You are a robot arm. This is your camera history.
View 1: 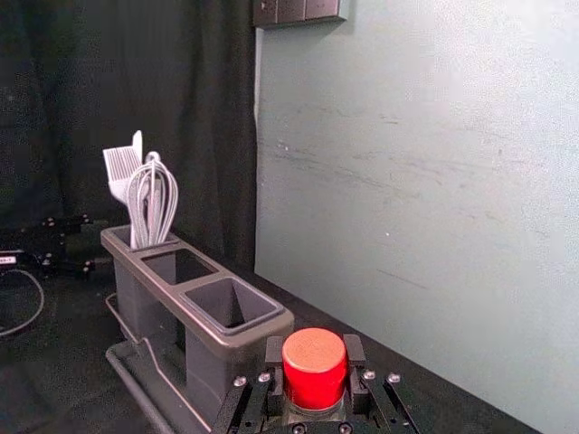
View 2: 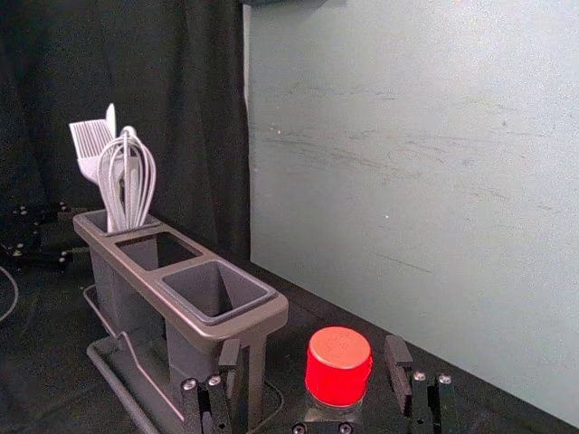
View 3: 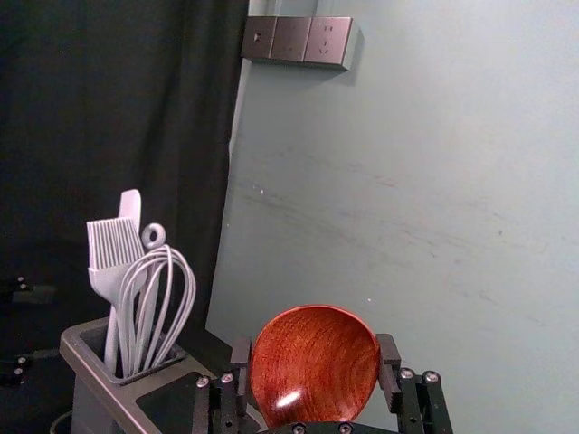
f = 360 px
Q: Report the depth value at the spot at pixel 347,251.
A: 738 mm
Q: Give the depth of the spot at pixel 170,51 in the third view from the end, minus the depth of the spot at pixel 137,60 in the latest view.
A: 128 mm
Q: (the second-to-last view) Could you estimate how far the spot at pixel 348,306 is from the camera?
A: 869 mm
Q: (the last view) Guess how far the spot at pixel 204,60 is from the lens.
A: 793 mm
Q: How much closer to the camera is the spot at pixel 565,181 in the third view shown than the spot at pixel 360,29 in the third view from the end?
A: 198 mm
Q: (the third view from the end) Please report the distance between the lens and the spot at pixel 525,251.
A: 601 mm
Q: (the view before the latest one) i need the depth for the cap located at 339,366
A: 153 mm
